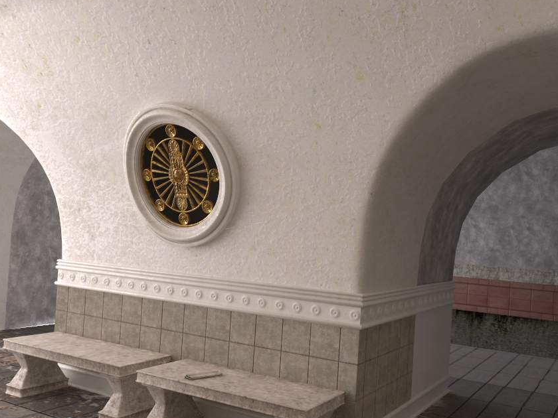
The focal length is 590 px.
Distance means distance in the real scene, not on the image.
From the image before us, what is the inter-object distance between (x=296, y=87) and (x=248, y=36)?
1.59 feet

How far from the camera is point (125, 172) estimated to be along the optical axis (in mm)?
5251

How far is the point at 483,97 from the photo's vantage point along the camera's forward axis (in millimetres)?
4225

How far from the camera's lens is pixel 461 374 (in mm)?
7314

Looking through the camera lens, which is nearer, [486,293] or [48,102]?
[48,102]

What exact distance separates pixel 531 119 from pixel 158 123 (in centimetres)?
319

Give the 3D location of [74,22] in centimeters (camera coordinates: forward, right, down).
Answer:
(480, -165, -150)

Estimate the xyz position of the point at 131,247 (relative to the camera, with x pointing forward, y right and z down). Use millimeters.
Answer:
(5477, -1366, 355)

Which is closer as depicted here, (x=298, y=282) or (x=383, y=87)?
(x=383, y=87)

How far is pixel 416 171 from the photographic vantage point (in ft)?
15.2

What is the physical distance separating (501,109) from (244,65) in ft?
6.71

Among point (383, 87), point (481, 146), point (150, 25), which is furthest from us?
point (481, 146)

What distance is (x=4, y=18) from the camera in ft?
16.8

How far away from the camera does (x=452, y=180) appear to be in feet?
17.9

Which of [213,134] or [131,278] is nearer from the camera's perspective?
[213,134]

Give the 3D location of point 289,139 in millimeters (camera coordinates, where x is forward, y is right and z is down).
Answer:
(4407, 77, -522)

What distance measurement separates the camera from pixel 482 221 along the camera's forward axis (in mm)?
11623

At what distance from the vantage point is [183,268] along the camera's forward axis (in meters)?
5.16

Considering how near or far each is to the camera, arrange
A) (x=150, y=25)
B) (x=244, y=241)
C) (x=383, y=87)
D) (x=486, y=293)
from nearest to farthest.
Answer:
(x=383, y=87), (x=150, y=25), (x=244, y=241), (x=486, y=293)

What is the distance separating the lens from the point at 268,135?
14.7 feet

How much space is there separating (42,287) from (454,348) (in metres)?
6.40

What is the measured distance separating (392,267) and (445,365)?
2.12 metres

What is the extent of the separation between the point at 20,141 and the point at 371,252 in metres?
5.55
